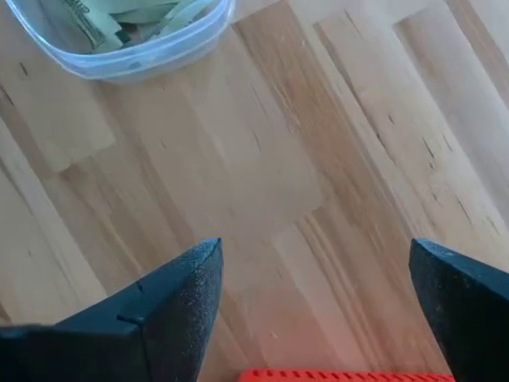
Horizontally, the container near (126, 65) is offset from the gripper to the left.
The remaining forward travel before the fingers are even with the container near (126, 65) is 0.064 m.
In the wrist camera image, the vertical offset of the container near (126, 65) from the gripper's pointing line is 0.055 m up.
